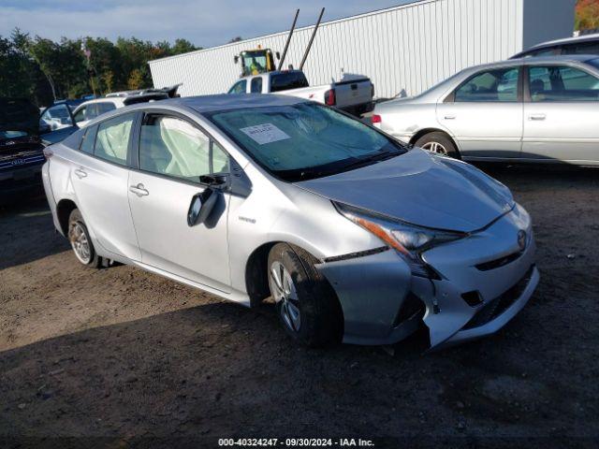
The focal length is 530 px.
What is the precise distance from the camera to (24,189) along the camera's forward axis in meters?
8.29

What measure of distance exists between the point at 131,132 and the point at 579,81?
4.92 metres

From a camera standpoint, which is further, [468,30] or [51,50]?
[51,50]

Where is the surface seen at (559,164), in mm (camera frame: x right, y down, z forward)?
(3034, -705, 6180)

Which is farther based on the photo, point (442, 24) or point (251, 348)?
point (442, 24)

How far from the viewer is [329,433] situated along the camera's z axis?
2584 millimetres

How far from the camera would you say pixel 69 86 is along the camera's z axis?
52.2m

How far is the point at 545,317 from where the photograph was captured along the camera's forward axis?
11.1 ft

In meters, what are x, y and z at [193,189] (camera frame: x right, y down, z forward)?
(-0.75, -0.25, 3.74)

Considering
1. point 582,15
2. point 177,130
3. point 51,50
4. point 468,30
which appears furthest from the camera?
point 582,15

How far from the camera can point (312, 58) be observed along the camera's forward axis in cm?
2575

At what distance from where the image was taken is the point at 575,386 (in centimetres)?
272

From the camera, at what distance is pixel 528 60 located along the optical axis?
6.41 metres

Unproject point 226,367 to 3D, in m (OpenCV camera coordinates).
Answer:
(-0.45, 0.89, 3.30)

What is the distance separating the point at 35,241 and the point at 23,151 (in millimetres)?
2276

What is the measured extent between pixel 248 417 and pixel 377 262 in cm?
107

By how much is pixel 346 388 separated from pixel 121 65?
59885mm

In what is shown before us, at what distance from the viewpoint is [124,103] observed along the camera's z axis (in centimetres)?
1111

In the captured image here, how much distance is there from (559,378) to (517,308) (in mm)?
451

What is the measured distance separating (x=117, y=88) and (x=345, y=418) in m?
57.4

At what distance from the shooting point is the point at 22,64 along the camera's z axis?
2616 centimetres

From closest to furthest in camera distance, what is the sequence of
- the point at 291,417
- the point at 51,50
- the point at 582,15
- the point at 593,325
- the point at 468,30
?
the point at 291,417
the point at 593,325
the point at 468,30
the point at 51,50
the point at 582,15
